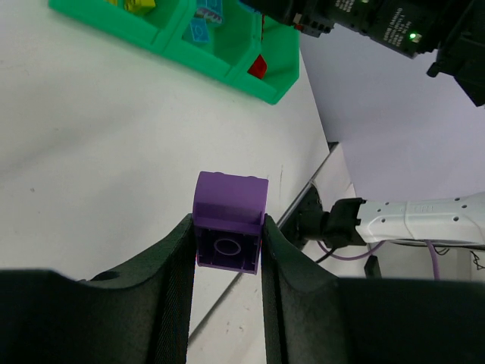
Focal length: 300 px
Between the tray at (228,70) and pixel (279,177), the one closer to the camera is the tray at (228,70).
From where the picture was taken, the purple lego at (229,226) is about 0.13 m away.
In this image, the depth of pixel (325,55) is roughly 0.69 m.
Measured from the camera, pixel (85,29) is 0.32 m away.
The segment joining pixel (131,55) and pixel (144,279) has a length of 0.36 m.
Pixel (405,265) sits 0.99 m from the camera.
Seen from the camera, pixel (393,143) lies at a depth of 0.73 m.
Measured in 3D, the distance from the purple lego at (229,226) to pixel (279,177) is 0.48 m.
